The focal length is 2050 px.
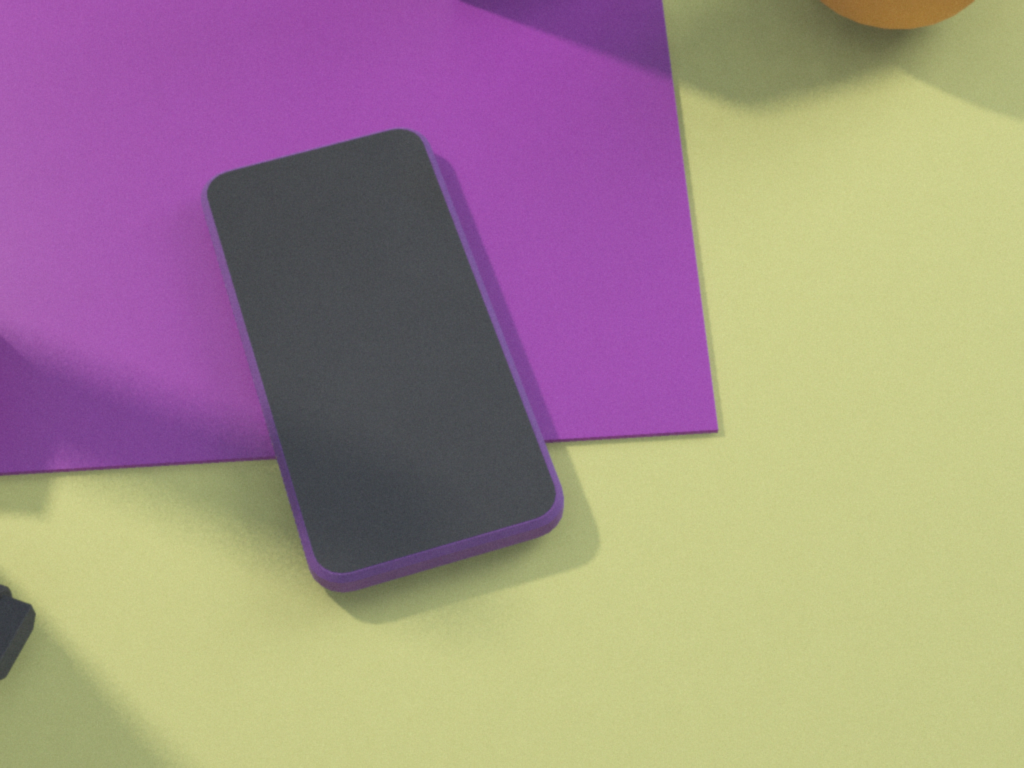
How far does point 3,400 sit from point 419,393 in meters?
0.114

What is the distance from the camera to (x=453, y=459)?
0.532m

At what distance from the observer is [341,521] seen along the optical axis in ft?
1.715

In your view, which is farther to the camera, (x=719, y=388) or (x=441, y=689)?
(x=719, y=388)

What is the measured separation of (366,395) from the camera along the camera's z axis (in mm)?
544

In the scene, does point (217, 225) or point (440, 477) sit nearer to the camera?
point (440, 477)

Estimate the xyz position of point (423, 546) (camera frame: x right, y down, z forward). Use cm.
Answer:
(-2.2, 4.1, 51.8)

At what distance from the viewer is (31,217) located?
0.591 meters

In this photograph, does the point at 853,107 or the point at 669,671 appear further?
the point at 853,107

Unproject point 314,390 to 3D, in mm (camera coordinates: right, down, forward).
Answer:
(-53, 2, 545)

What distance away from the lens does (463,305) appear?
559mm

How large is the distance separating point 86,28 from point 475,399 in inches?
7.44

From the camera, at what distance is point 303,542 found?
521mm

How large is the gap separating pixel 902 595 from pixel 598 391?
98mm

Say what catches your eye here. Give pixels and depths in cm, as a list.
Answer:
- phone [378,361]: 55.0 cm

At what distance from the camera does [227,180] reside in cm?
58.6

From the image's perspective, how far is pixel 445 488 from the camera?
527 millimetres

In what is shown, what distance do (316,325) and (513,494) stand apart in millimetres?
76
